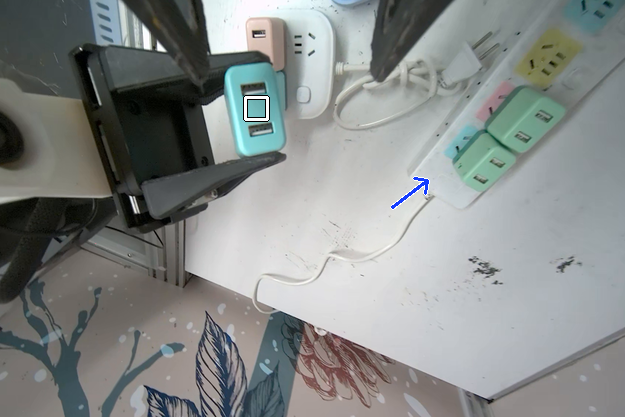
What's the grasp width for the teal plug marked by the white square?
2.8 centimetres
